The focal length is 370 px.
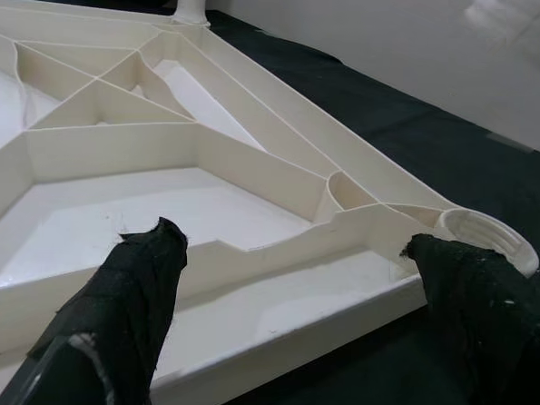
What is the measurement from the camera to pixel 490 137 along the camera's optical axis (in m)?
0.53

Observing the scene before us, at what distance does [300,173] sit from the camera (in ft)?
0.73

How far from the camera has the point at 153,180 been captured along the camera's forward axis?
0.23m

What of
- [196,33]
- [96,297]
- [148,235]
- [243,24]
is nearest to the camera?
[96,297]

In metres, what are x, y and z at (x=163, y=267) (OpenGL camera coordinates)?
(-0.025, -0.015, -0.087)

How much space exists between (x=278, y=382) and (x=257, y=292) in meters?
0.04

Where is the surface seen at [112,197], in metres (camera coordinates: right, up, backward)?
(-0.088, 0.003, -0.206)

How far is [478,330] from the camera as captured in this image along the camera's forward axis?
7.1 centimetres

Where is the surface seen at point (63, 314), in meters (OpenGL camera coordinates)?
(-0.035, -0.019, -0.062)

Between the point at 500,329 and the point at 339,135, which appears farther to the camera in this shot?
the point at 339,135

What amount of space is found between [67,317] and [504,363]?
3.00 inches

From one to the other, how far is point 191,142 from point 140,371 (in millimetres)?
185

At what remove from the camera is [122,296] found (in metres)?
0.07

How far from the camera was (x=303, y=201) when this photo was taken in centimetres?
22.5

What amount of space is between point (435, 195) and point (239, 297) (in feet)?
0.46

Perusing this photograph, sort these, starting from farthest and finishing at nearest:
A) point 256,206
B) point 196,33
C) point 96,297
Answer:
point 196,33 → point 256,206 → point 96,297

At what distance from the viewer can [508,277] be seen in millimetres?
71

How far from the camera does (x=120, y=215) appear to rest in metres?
0.20

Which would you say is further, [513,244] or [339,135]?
[339,135]

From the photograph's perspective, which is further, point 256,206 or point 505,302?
point 256,206

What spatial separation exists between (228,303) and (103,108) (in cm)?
17.6

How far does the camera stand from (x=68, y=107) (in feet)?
0.74

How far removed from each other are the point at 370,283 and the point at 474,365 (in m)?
0.12
